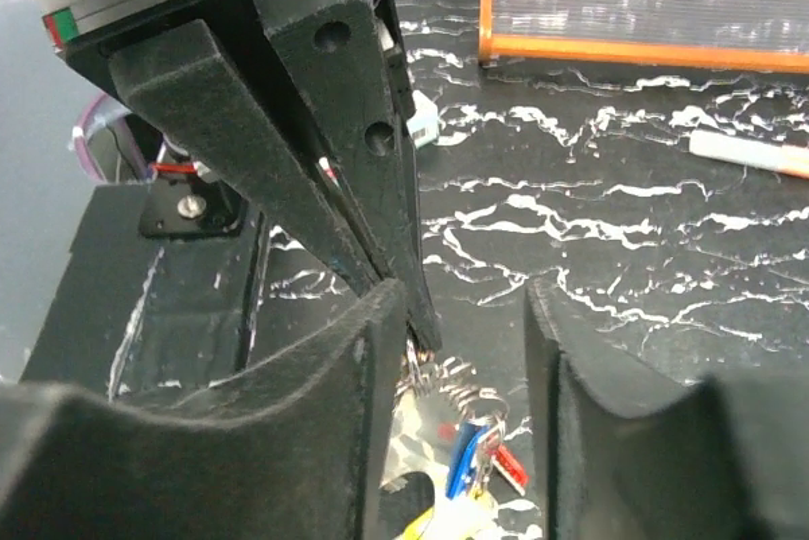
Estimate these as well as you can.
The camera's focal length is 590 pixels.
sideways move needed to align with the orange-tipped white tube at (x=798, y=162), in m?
Right by 0.263 meters
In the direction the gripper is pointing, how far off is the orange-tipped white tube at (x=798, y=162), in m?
Roughly 0.258 meters
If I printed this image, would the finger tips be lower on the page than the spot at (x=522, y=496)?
No
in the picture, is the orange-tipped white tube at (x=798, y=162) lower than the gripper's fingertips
No
